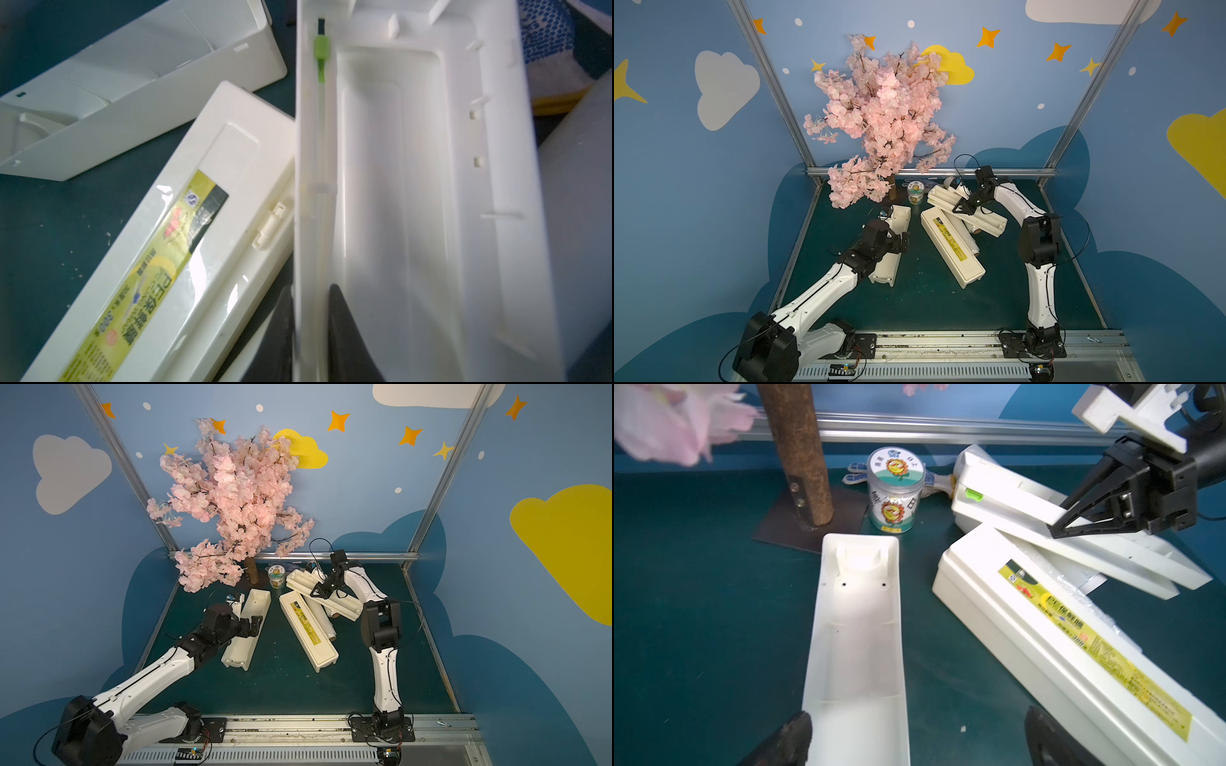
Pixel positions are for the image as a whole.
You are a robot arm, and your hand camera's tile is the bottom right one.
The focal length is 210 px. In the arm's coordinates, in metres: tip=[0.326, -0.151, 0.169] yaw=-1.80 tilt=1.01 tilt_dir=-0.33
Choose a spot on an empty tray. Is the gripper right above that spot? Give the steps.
Empty tray: at (859, 632)
Going straight down, the gripper lands at: (894, 721)
Error right in the picture: about -0.048 m
Error up in the picture: about 0.090 m
Picture right, in the arm's axes = (cos(yaw), sin(yaw)) = (cos(-1.80), sin(-1.80)) = (-0.227, -0.974)
Picture up, in the arm's axes = (-sin(yaw), cos(yaw)) = (0.974, -0.227)
Move = error right * picture right + error up * picture up = -0.048 * (-0.227, -0.974) + 0.090 * (0.974, -0.227) = (0.099, 0.026) m
Goal = tip + move = (0.326, -0.151) + (0.099, 0.026) = (0.425, -0.125) m
Length of the move = sqrt(0.099^2 + 0.026^2) = 0.102 m
Lined up (within 0.02 m)? 0.102 >= 0.02, so no
